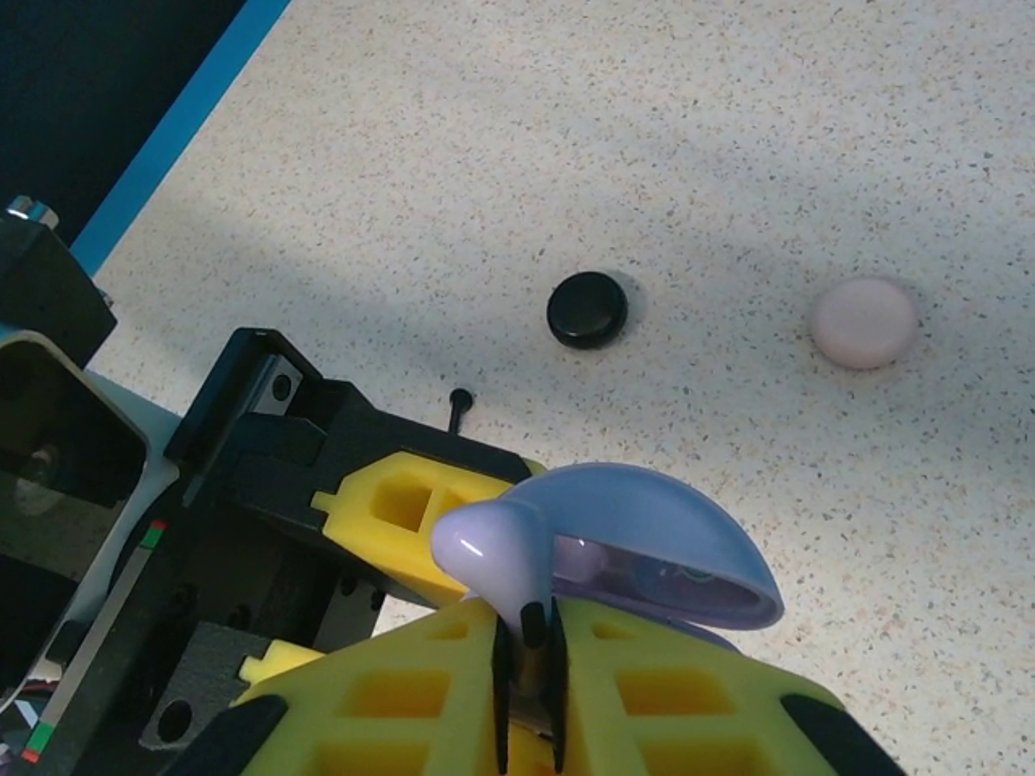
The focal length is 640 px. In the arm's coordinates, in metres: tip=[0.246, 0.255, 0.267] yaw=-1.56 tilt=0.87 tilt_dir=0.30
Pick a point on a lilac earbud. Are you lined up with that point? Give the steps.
Lilac earbud: at (490, 547)
Going straight down, the gripper lands at: (529, 629)
Offset right in the picture ≈ 0.001 m
Offset up in the picture ≈ 0.010 m
Picture right, in the arm's axes = (cos(yaw), sin(yaw)) = (cos(-1.56), sin(-1.56)) = (0.011, -1.000)
Picture up, in the arm's axes = (-sin(yaw), cos(yaw)) = (1.000, 0.011)
Move = offset right * picture right + offset up * picture up = 0.001 * (0.011, -1.000) + 0.010 * (1.000, 0.011) = (0.010, -0.001) m
New position = tip + move = (0.246, 0.255) + (0.010, -0.001) = (0.256, 0.254) m
Length of the move = sqrt(0.010^2 + (-0.001)^2) = 0.010 m
Lined up (within 0.02 m)? 0.010 < 0.02, so yes
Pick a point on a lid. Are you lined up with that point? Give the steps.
Lid: at (655, 521)
Going straight down, the gripper lands at: (529, 629)
Offset right in the picture ≈ 0.019 m
Offset up in the picture ≈ 0.015 m
Picture right, in the arm's axes = (cos(yaw), sin(yaw)) = (cos(-1.56), sin(-1.56)) = (0.011, -1.000)
Picture up, in the arm's axes = (-sin(yaw), cos(yaw)) = (1.000, 0.011)
Move = offset right * picture right + offset up * picture up = 0.019 * (0.011, -1.000) + 0.015 * (1.000, 0.011) = (0.015, -0.019) m
New position = tip + move = (0.246, 0.255) + (0.015, -0.019) = (0.261, 0.236) m
Length of the move = sqrt(0.015^2 + (-0.019)^2) = 0.024 m
Lined up (within 0.02 m)? 0.024 >= 0.02, so no
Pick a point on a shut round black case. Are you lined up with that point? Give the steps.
Shut round black case: at (586, 307)
Going straight down, the gripper lands at: (529, 629)
Offset right in the picture ≈ -0.040 m, ignoring height (the point only appears right of the landing spot because of the viewpoint)
Offset up in the picture ≈ 0.181 m
Picture right, in the arm's axes = (cos(yaw), sin(yaw)) = (cos(-1.56), sin(-1.56)) = (0.011, -1.000)
Picture up, in the arm's axes = (-sin(yaw), cos(yaw)) = (1.000, 0.011)
Move = offset right * picture right + offset up * picture up = -0.040 * (0.011, -1.000) + 0.181 * (1.000, 0.011) = (0.181, 0.042) m
New position = tip + move = (0.246, 0.255) + (0.181, 0.042) = (0.427, 0.297) m
Length of the move = sqrt(0.181^2 + 0.042^2) = 0.186 m
Lined up (within 0.02 m)? 0.186 >= 0.02, so no
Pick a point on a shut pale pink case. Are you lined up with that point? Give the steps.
Shut pale pink case: at (864, 322)
Going straight down, the gripper lands at: (529, 629)
Offset right in the picture ≈ 0.104 m
Offset up in the picture ≈ 0.147 m
Picture right, in the arm's axes = (cos(yaw), sin(yaw)) = (cos(-1.56), sin(-1.56)) = (0.011, -1.000)
Picture up, in the arm's axes = (-sin(yaw), cos(yaw)) = (1.000, 0.011)
Move = offset right * picture right + offset up * picture up = 0.104 * (0.011, -1.000) + 0.147 * (1.000, 0.011) = (0.148, -0.102) m
New position = tip + move = (0.246, 0.255) + (0.148, -0.102) = (0.394, 0.153) m
Length of the move = sqrt(0.148^2 + (-0.102)^2) = 0.180 m
Lined up (within 0.02 m)? 0.180 >= 0.02, so no
